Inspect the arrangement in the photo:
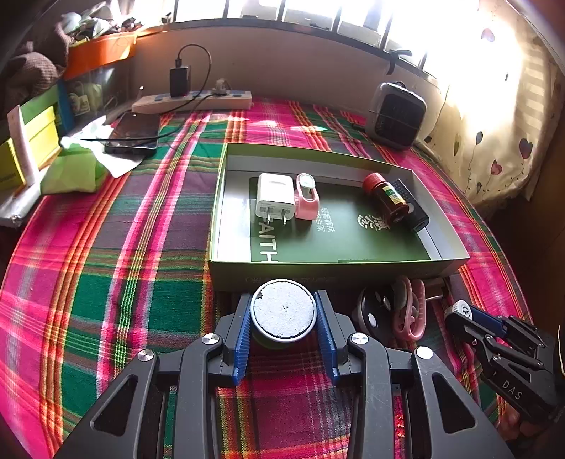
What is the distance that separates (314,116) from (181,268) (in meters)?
0.424

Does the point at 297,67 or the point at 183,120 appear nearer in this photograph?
the point at 183,120

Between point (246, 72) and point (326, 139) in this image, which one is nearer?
point (326, 139)

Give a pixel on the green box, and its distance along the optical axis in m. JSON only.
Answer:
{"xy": [390, 269], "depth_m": 0.143}

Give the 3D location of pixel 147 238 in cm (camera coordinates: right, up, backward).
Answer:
(-11.3, -0.6, -15.8)

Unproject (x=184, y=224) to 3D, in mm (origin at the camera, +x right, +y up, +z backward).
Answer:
(-84, 5, -175)

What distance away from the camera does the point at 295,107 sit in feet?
1.487

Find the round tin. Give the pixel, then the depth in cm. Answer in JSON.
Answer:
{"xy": [283, 310], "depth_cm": 10.1}

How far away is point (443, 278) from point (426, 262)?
0.058 m

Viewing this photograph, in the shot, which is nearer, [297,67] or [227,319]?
[227,319]

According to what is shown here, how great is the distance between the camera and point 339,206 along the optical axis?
0.223 meters

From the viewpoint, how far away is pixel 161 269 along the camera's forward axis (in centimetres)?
14.4

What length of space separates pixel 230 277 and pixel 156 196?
13.2cm

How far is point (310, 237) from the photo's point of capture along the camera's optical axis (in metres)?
0.186

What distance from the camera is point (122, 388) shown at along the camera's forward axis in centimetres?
4.2

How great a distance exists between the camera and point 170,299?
0.428 ft

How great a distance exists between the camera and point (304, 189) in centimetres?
19.8

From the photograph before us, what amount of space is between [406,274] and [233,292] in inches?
5.27

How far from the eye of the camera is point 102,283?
0.123 m
